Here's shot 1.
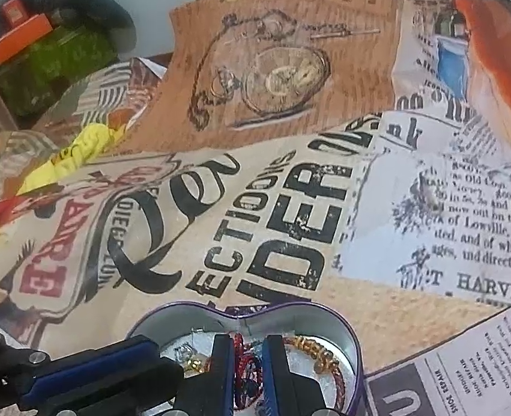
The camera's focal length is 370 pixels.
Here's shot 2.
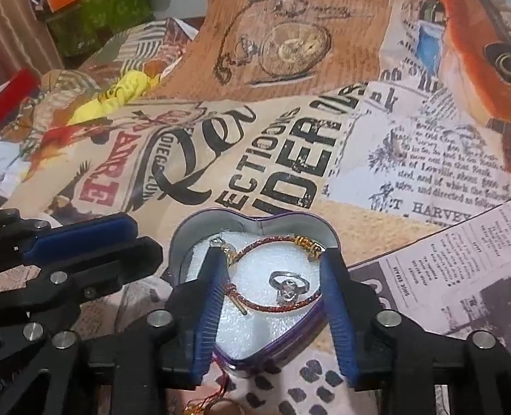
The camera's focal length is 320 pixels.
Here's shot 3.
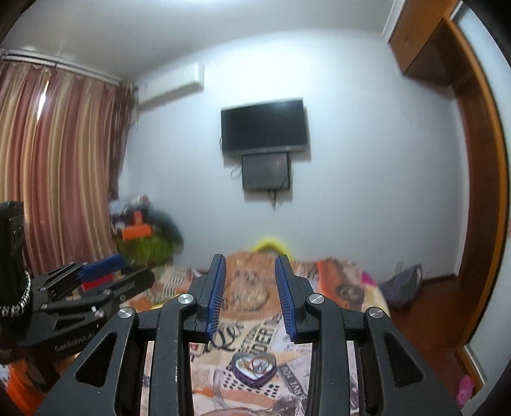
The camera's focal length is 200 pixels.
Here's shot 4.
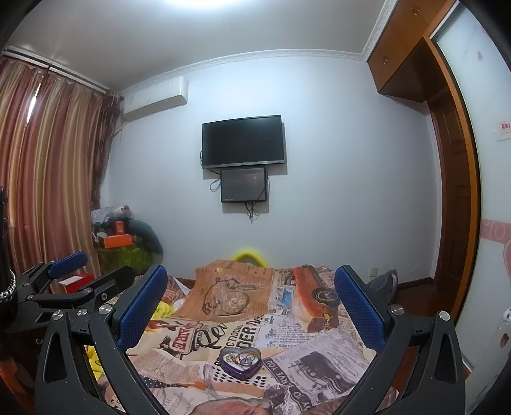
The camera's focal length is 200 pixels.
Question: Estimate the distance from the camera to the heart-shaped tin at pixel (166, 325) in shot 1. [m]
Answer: The heart-shaped tin at pixel (166, 325) in shot 1 sits about 0.158 metres away.

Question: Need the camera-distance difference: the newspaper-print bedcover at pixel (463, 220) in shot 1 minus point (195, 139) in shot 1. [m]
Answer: Approximately -0.304 metres.

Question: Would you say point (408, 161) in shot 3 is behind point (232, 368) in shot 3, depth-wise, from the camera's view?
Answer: Yes.

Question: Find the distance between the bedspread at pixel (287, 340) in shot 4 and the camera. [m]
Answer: About 0.474 metres from the camera.

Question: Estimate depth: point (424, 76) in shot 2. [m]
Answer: Roughly 0.371 metres from the viewpoint.

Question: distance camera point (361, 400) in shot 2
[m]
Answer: About 0.144 metres.

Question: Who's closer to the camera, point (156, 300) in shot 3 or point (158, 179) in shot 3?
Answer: Looks like point (156, 300) in shot 3.

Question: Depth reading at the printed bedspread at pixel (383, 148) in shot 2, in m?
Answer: Looks like 0.258 metres.

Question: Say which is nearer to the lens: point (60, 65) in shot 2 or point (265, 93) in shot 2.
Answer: It's point (265, 93) in shot 2.

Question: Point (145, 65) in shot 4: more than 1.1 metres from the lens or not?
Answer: Yes.

